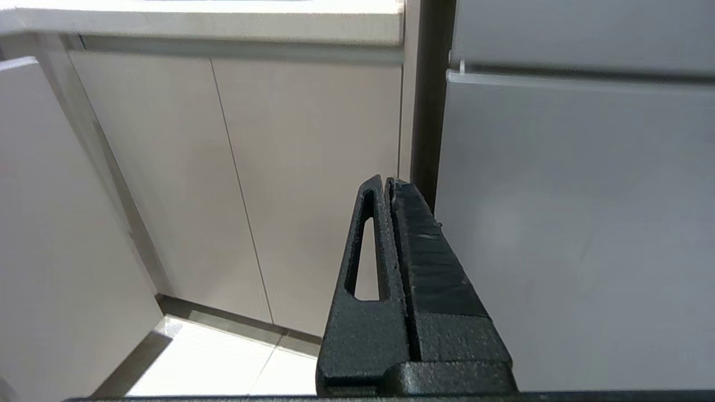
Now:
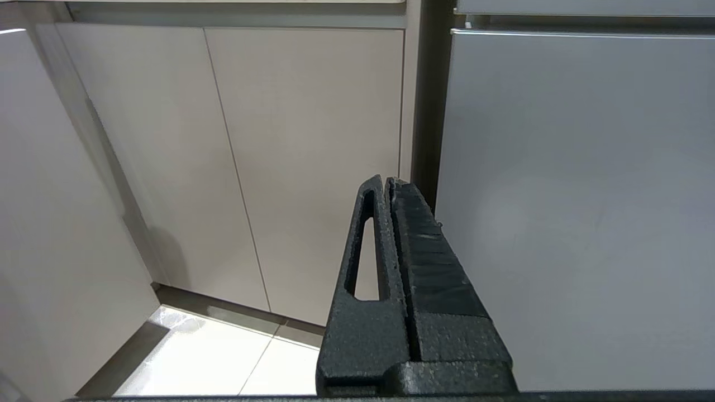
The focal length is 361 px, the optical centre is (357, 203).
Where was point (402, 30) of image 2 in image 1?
[400, 64]
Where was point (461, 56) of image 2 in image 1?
[454, 97]
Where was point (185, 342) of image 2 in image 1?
[189, 352]
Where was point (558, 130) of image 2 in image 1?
[546, 165]
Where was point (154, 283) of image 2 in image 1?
[158, 295]
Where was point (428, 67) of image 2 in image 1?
[425, 98]
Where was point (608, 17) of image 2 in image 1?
[591, 63]
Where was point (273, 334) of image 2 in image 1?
[276, 344]
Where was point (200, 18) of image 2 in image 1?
[206, 49]
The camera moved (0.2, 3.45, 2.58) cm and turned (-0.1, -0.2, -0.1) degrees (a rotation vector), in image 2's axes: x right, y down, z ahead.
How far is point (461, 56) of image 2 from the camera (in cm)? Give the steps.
Same point in image 1: (454, 97)
Lens distortion: small
Corrected for the turn = (454, 97) rotated by (0.1, 0.2, 0.1) degrees = (456, 96)
Parallax in y = 96 - 56 = 40 px
Pixels from centre = 96 - 203 = -107 px
Depth = (focal length · move down - pixels from centre · move ahead) / parallax = (361 · 3.45 - (-107) · 2.58) / 40 = (1245.45 - (-276.06)) / 40 = 1521.51 / 40 = 38.0 cm
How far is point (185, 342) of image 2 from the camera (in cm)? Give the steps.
Same point in image 1: (189, 352)
Lens distortion: small
Corrected for the turn = (189, 352) rotated by (0.1, 0.2, 0.1) degrees = (190, 351)
Parallax in y = 351 - 342 = 9 px, too small to triangulate
Depth ≈ 96.1 cm
